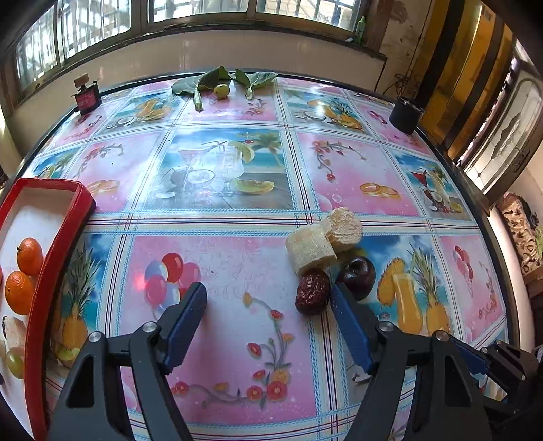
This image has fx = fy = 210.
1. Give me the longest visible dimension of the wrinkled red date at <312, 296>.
Approximately 0.028 meters
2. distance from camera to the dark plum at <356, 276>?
Approximately 0.113 meters
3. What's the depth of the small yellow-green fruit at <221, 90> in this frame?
Approximately 0.248 meters
